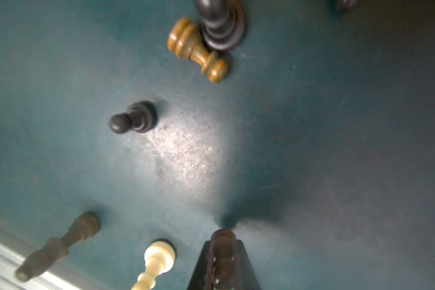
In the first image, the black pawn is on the left.
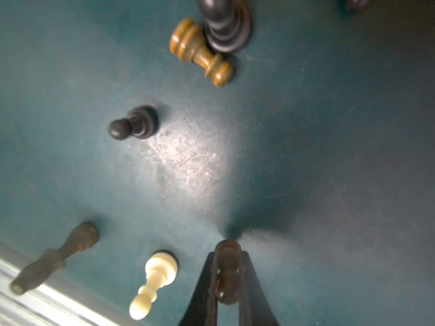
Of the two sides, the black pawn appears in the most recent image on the left.
